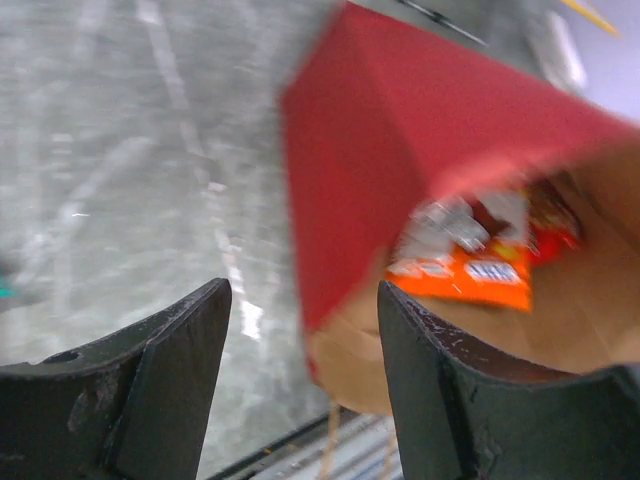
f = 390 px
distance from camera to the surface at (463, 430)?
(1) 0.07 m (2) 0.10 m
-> (1)
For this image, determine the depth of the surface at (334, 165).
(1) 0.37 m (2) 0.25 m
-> (2)
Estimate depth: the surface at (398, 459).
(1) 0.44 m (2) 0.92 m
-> (1)
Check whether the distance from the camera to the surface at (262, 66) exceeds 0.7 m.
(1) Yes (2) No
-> (2)
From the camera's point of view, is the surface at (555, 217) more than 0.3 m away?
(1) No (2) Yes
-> (2)
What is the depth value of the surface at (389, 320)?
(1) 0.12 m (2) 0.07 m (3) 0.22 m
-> (1)
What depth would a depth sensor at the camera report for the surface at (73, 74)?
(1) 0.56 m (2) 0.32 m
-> (2)
